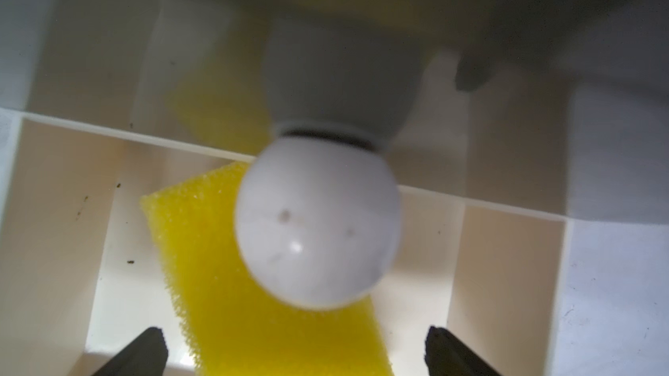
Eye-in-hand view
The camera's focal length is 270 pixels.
claw alignment to the sponge seen at (293,369): Left 0.2 centimeters, down 1.2 centimeters
measured depth of the sponge seen at (293,369): 9.8 centimeters
